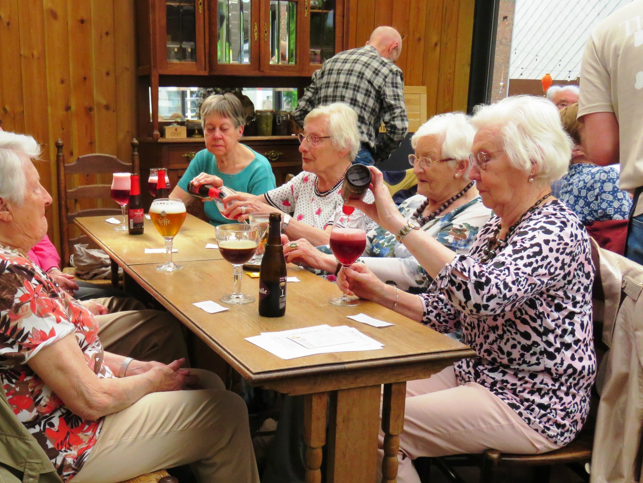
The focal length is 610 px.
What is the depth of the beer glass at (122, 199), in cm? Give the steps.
Opposite edges: (121, 172), (118, 230)
Real span ≈ 25.9 cm
Span in pixels = √((121 - 118)² + (230 - 172)²) = 58 px
Depth = focal length × real span / span in pixels = 610 × 25.9 / 58 = 272.4 cm
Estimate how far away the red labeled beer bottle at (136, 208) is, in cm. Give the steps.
Opposite edges: (136, 174), (135, 234)
Real span ≈ 26.4 cm
Span in pixels = √((136 - 135)² + (234 - 174)²) = 60 px
Depth = focal length × real span / span in pixels = 610 × 26.4 / 60 = 268.4 cm
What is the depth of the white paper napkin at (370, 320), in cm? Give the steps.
Opposite edges: (347, 316), (392, 325)
Real span ≈ 11.4 cm
Span in pixels = √((392 - 347)² + (325 - 316)²) = 46 px
Depth = focal length × real span / span in pixels = 610 × 11.4 / 46 = 151.2 cm
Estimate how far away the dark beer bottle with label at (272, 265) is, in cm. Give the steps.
Opposite edges: (274, 212), (272, 317)
Real span ≈ 25.5 cm
Span in pixels = √((274 - 272)² + (317 - 212)²) = 105 px
Depth = focal length × real span / span in pixels = 610 × 25.5 / 105 = 148.1 cm
